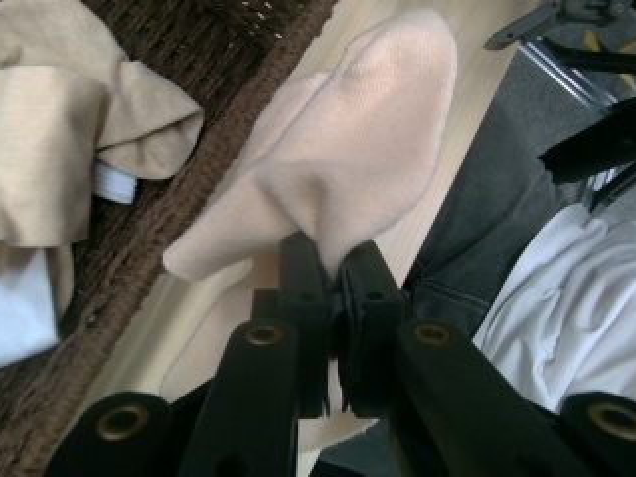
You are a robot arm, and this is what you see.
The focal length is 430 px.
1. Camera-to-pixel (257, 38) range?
26.2cm
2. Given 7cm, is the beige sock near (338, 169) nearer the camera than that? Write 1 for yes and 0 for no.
0
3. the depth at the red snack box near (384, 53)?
not found
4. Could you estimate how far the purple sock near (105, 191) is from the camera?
no purple sock in view
